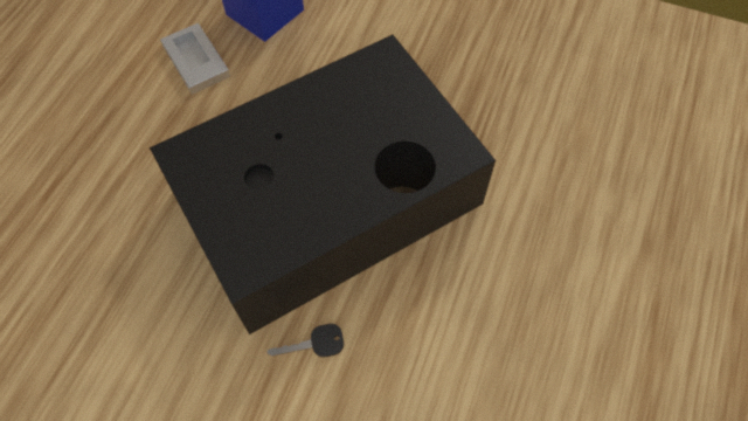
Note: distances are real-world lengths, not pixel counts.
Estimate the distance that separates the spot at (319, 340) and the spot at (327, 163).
approximately 12.7 cm

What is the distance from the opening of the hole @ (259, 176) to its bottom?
approximately 0.6 cm

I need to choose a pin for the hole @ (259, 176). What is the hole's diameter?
approximately 2.1 cm

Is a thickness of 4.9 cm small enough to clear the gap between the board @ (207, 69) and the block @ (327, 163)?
yes

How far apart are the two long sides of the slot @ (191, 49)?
approximately 1.9 cm

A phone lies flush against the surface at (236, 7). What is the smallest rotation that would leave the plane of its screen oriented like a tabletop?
approximately 90 deg

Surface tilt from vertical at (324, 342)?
approximately 90 deg

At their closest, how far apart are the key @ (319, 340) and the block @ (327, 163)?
approximately 1.8 cm

